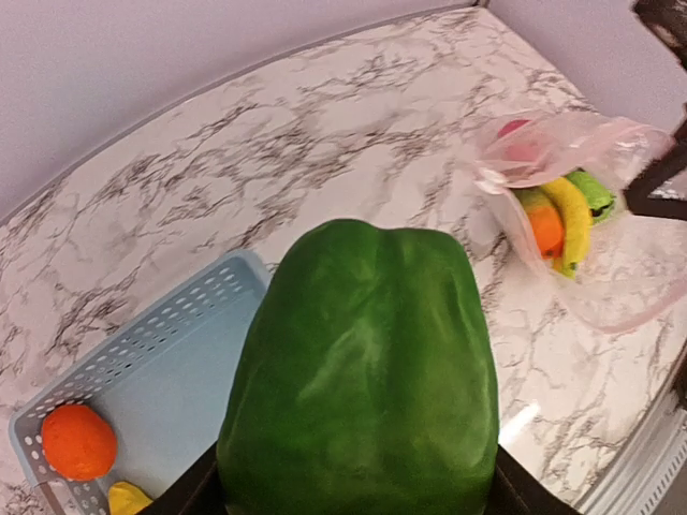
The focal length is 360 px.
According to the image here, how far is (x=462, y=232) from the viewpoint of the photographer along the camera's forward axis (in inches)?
15.61

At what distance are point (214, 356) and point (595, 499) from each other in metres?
0.465

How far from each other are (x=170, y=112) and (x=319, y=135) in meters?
0.212

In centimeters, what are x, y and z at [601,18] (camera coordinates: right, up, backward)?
(43.8, 42.9, -42.4)

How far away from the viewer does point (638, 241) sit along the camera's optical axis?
16.83 inches

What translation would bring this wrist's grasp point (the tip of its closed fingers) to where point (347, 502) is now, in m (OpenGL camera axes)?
(-0.002, 0.005, 0.031)

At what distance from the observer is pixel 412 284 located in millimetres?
86

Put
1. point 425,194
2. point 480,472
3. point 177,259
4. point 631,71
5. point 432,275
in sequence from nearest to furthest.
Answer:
point 480,472
point 432,275
point 177,259
point 425,194
point 631,71

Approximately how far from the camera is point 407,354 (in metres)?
0.077

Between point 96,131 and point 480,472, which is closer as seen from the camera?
point 480,472

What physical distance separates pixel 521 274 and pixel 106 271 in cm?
47.1

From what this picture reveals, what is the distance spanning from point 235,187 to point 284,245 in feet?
0.304

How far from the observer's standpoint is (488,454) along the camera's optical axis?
0.068 meters

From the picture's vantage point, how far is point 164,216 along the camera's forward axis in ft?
1.214

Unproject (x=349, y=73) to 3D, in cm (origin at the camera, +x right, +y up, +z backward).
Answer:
(-0.1, 27.1, -46.6)

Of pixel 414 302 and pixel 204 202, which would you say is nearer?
pixel 414 302

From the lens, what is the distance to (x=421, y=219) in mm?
396

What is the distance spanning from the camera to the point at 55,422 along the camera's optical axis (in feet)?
0.736

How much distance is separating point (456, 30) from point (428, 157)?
0.320m

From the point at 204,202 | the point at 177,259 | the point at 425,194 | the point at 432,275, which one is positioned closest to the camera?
the point at 432,275

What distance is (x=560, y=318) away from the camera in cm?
37.4

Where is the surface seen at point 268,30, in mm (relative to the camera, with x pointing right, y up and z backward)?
(-117, 336, -437)

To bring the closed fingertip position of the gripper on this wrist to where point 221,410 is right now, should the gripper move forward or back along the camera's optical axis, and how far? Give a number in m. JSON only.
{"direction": "forward", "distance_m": 0.215}

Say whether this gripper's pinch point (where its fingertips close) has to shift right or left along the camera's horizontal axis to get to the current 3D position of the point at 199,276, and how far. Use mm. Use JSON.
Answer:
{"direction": "left", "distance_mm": 118}

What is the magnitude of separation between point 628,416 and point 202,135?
2.130 ft

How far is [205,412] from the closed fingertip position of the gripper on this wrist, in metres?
0.268

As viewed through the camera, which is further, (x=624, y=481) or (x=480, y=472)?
(x=624, y=481)
